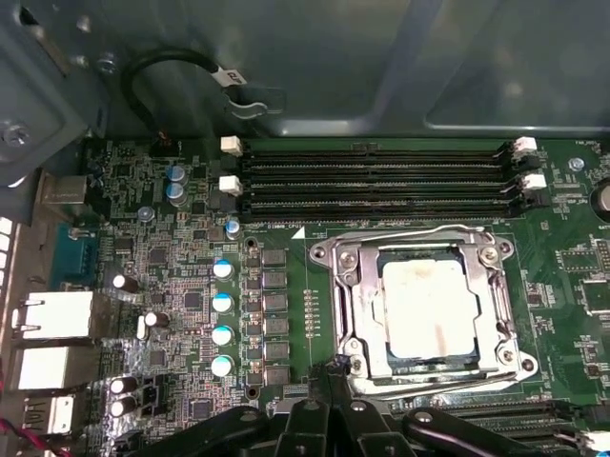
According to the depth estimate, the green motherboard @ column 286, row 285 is 0.18 m from the camera.
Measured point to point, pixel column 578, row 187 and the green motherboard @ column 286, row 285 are 0.17 m apart.
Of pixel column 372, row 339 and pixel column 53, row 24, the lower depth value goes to pixel column 53, row 24.
